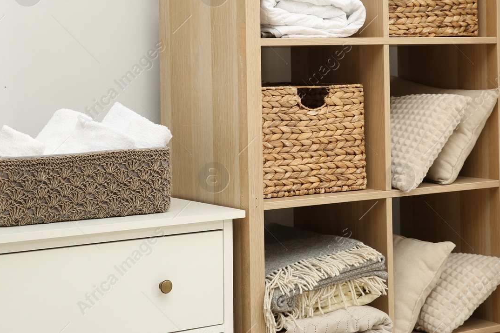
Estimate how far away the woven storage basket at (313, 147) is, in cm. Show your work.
Opposite edges: (313, 85), (313, 193)
Real size: about 25.6 cm
Size in the image = 193 - 85 = 108 px
Focal length: about 750 px
Distance from the camera = focal length * real size / size in the image = 750 * 25.6 / 108 = 177.8 cm
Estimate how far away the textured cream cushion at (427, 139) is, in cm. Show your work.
Opposite edges: (408, 95), (408, 192)
Real size: about 24.4 cm
Size in the image = 192 - 95 = 97 px
Distance from the camera = focal length * real size / size in the image = 750 * 24.4 / 97 = 188.7 cm
